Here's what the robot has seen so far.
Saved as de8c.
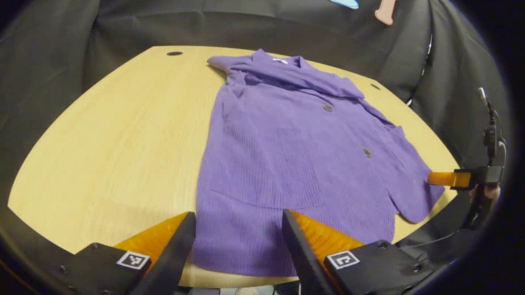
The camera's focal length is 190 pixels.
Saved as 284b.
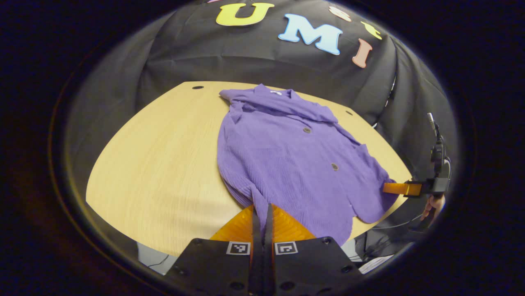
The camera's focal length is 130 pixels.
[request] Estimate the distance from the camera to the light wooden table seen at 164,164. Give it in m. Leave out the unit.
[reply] 0.189
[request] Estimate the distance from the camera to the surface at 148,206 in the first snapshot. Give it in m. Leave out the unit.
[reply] 0.148
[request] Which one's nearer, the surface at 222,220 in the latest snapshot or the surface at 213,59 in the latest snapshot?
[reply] surface at 222,220 in the latest snapshot
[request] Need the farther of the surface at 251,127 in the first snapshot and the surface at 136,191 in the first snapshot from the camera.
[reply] surface at 251,127 in the first snapshot
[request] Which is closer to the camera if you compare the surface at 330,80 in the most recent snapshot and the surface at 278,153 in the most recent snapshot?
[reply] surface at 278,153 in the most recent snapshot
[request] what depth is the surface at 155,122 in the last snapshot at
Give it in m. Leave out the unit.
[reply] 0.273
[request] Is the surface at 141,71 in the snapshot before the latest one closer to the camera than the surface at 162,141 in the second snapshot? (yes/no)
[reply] no
